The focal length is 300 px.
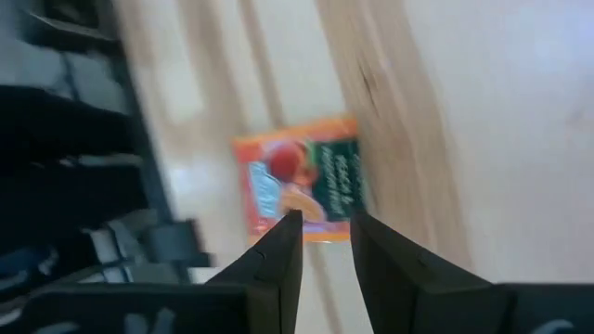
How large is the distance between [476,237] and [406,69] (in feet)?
0.266

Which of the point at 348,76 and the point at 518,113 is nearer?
the point at 518,113

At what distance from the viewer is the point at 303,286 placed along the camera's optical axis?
0.573ft

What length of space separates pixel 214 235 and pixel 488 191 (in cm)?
15.8

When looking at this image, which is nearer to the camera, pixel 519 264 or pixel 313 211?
pixel 519 264

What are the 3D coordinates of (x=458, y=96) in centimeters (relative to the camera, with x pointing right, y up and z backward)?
(6.9, 3.1, -12.8)

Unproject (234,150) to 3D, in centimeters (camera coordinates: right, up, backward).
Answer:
(-3.9, 1.1, -18.4)

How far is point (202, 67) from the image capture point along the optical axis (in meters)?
0.187

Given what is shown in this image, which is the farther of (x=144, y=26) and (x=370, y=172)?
(x=144, y=26)

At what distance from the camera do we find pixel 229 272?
0.206 ft

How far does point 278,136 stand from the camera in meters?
0.167

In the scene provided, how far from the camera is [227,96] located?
0.182m

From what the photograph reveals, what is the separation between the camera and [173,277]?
0.219m

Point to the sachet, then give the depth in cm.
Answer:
[302,189], 16.5 cm

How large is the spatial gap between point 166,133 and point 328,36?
12.8 centimetres

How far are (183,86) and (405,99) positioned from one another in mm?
139

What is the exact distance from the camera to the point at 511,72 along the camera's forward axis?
0.391 feet

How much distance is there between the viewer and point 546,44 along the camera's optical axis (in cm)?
11.3
